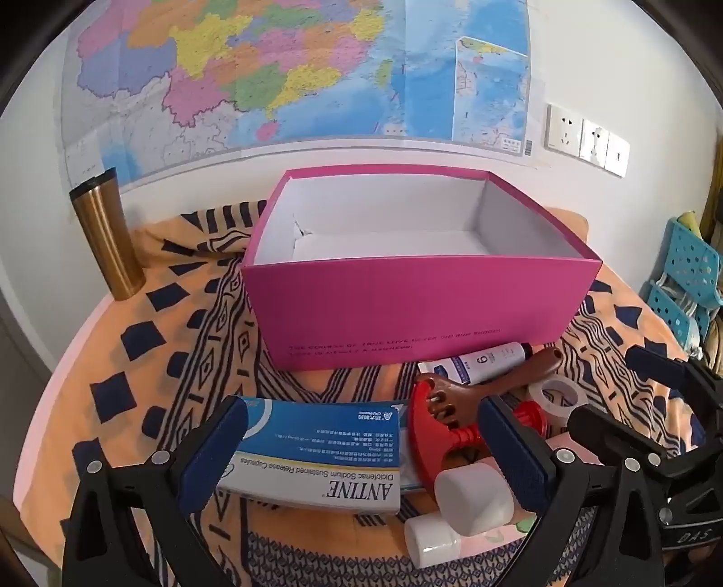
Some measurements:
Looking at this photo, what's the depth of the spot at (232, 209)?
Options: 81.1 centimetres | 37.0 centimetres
37.0 centimetres

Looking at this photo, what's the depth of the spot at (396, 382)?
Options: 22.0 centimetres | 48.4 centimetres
22.0 centimetres

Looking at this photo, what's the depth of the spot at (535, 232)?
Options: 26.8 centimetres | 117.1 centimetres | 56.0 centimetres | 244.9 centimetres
26.8 centimetres

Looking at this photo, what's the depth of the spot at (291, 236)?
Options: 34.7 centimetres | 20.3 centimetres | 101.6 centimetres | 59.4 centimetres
34.7 centimetres

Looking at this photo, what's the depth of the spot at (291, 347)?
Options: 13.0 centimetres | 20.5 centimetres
20.5 centimetres

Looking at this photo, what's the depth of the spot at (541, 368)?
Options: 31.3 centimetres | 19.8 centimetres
19.8 centimetres

